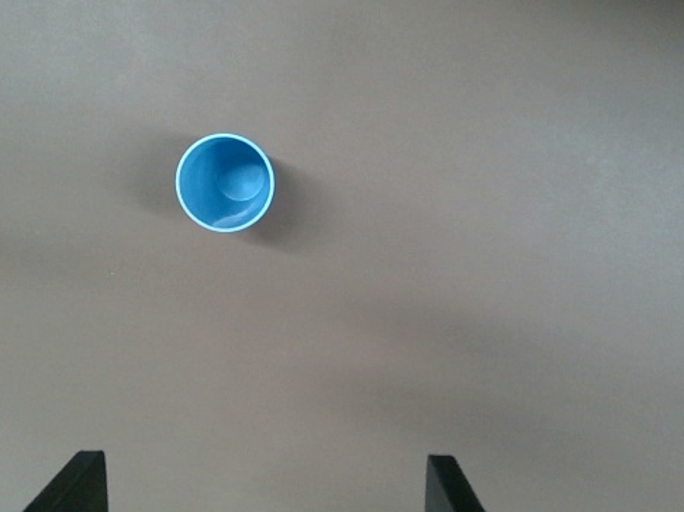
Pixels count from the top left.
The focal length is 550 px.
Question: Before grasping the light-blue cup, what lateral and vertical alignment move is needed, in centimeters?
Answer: 6.7 cm to the left, 10.8 cm up.

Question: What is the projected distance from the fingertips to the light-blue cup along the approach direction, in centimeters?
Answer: 38.7 cm.

